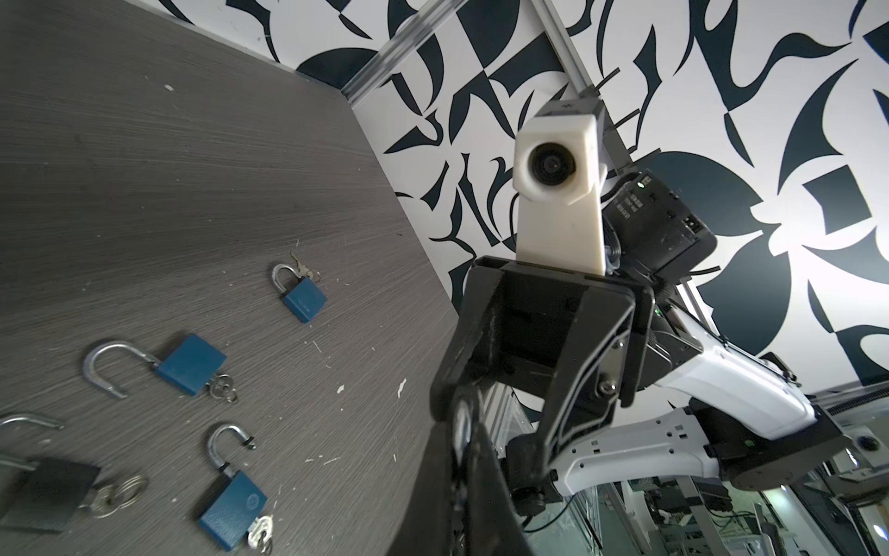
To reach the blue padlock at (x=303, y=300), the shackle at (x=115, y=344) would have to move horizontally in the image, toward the right.
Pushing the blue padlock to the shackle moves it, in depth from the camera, closer
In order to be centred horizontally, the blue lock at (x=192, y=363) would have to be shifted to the right.
